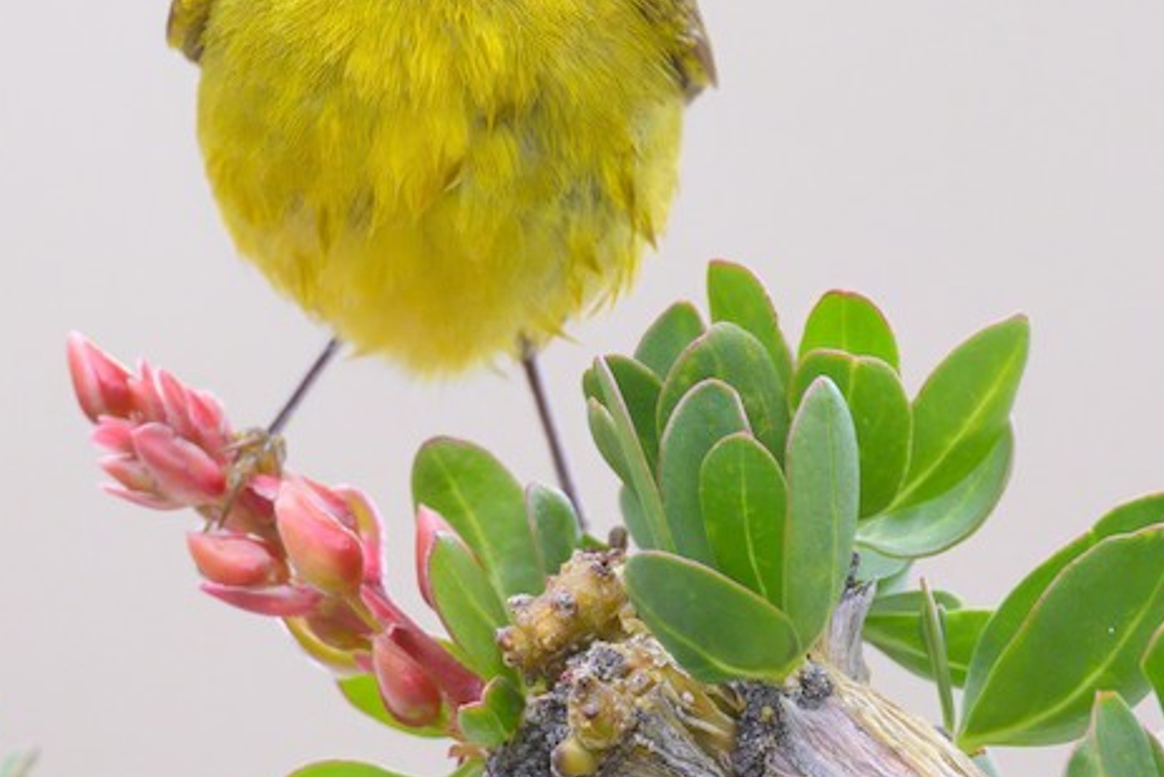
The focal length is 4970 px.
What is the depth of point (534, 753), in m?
0.430
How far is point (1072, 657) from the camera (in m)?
0.425
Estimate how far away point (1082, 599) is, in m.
0.423
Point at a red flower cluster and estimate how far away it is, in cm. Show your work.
Location: (272, 536)
Edges: (71, 355), (468, 705)
Span in the image = √((468 - 71)² + (705 - 355)²) = 529 px
True span ≈ 4.8 cm
Depth = focal length × true span / span in the image = 4970 × 4.8 / 529 = 45.1 cm
